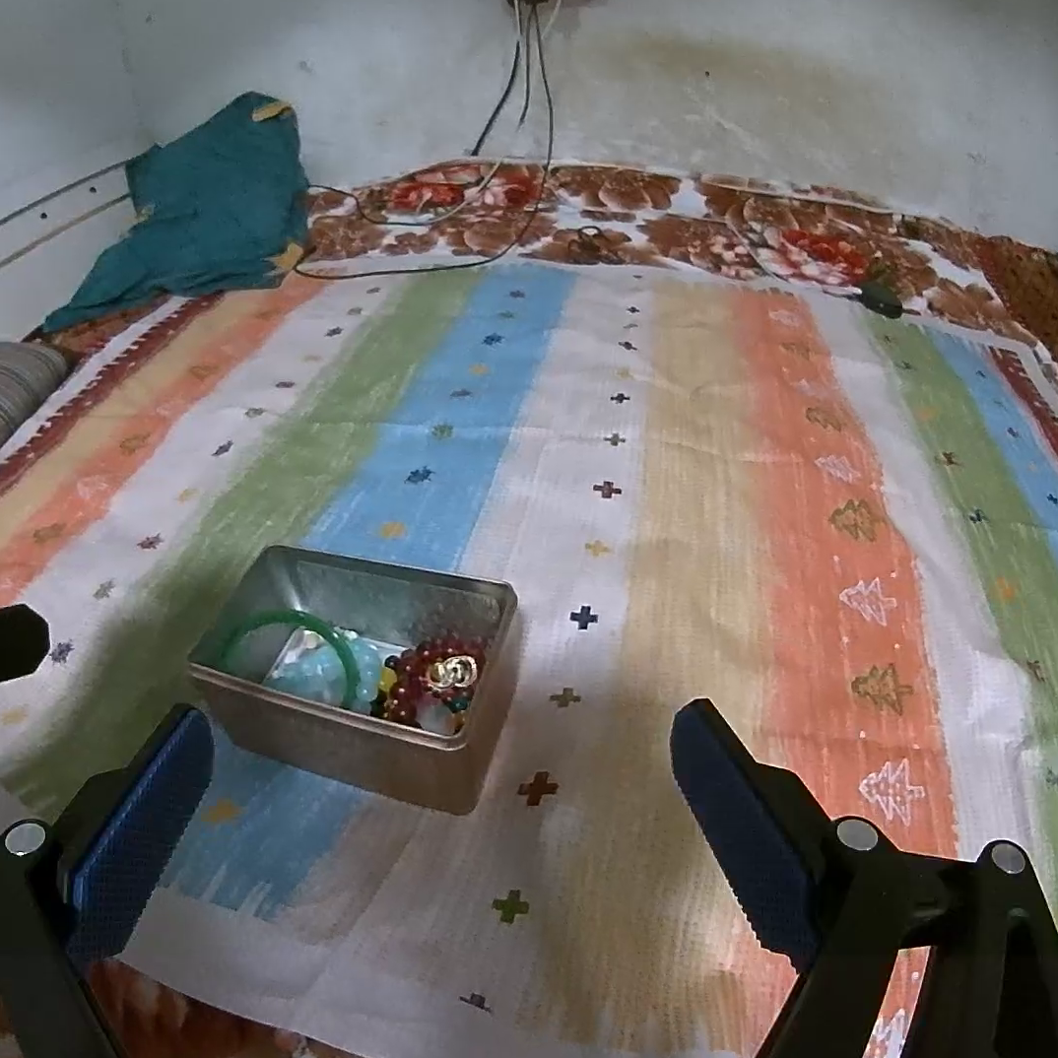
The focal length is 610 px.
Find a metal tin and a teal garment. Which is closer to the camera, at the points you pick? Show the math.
Metal tin: at (390, 603), depth ≈ 32.6 cm
Teal garment: at (220, 198), depth ≈ 89.1 cm
Compare the depths: 32.6 < 89.1
Closer: metal tin
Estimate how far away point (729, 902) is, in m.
0.210
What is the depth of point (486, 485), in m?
0.440
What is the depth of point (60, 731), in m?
0.304
